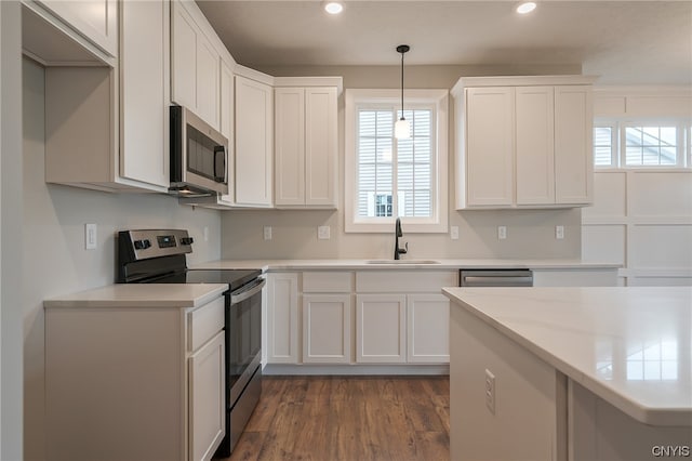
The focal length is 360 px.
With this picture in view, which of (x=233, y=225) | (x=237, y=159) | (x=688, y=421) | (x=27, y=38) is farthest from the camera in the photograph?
(x=233, y=225)

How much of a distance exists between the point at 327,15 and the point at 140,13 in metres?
1.43

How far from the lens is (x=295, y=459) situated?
1.89m

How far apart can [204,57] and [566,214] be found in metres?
3.35

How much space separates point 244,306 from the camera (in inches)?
85.4

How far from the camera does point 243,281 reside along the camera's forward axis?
2107mm

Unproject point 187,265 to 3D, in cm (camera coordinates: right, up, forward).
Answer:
(-118, -26, 268)

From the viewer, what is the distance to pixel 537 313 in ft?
3.35

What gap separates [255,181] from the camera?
9.89 ft

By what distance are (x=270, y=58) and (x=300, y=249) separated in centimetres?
177

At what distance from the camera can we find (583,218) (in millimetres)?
3836

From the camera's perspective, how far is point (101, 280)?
176 cm

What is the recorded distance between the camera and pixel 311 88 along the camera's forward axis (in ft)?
10.3

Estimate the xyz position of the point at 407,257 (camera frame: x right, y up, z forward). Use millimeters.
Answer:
(581, -252, 3441)

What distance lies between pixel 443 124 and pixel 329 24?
140 centimetres

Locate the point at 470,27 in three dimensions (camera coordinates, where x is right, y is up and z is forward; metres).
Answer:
(0.96, 1.56, 2.78)

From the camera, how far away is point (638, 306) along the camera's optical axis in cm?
110

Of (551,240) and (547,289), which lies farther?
(551,240)

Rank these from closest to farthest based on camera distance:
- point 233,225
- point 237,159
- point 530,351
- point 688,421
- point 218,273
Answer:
1. point 688,421
2. point 530,351
3. point 218,273
4. point 237,159
5. point 233,225

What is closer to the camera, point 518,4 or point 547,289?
point 547,289

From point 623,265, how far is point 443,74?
2.77m

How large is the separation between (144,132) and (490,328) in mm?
1615

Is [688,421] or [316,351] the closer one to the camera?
[688,421]
